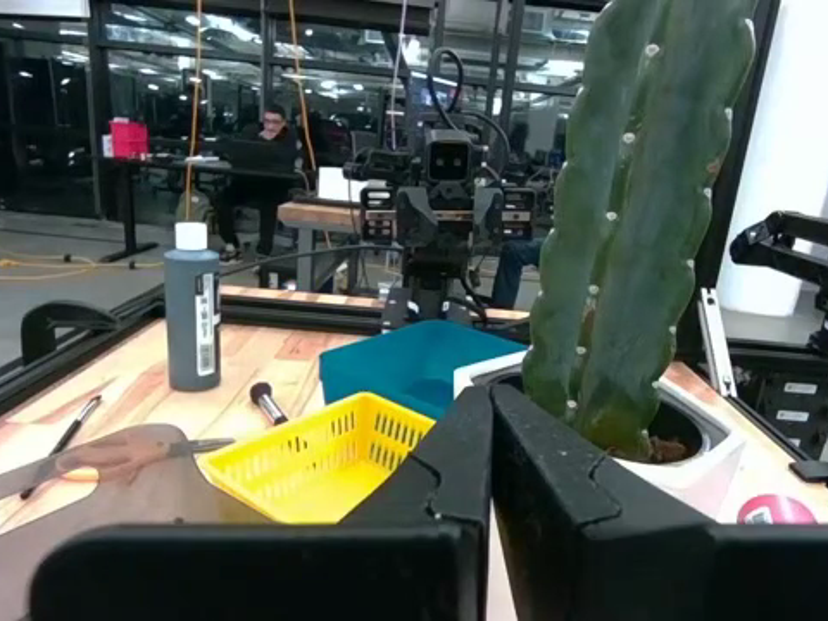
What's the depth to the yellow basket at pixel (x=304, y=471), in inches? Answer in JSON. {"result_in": 16.2}
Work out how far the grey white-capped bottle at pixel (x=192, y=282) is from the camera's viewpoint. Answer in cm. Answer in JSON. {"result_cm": 53.3}
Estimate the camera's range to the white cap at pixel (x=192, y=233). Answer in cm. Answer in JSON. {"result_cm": 53.4}
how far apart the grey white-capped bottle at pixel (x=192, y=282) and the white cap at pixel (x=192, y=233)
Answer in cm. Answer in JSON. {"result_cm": 4.7}
